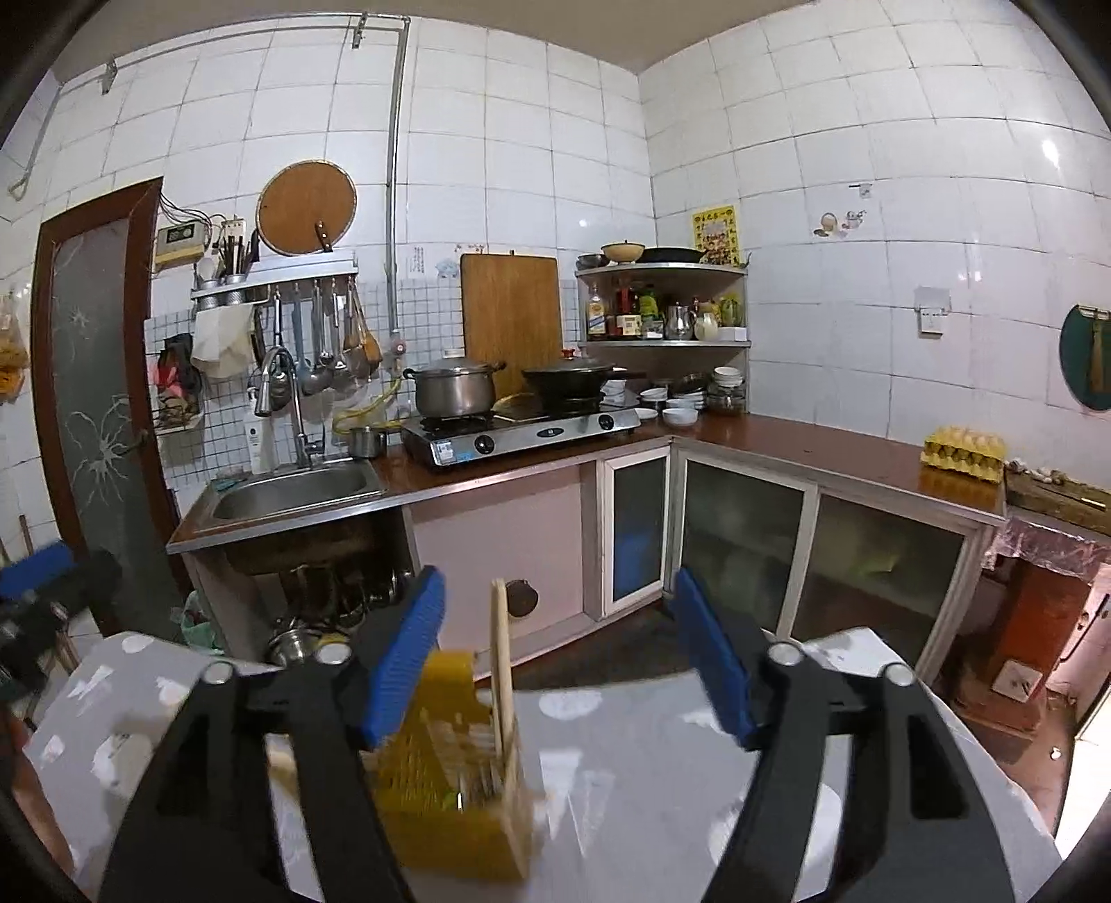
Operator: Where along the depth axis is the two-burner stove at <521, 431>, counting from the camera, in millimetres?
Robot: 1194 mm
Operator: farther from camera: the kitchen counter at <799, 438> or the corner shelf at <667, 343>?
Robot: The corner shelf
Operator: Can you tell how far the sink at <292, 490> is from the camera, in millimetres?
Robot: 1027 mm
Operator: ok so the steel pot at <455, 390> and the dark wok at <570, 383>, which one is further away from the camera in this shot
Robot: The dark wok
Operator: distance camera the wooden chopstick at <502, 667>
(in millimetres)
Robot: 204 mm
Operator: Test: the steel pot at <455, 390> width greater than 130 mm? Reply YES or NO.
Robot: YES
